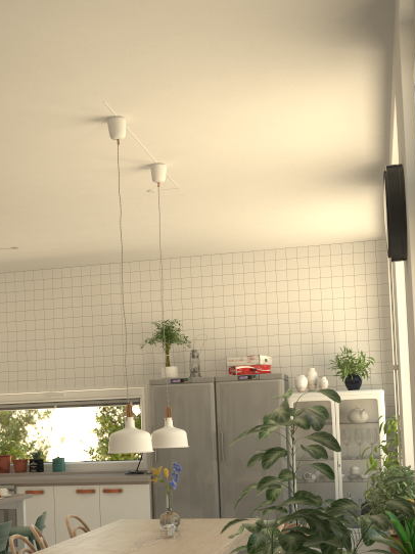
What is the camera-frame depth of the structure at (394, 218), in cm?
350.2
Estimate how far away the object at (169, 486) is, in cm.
511.3
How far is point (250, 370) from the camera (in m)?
7.802
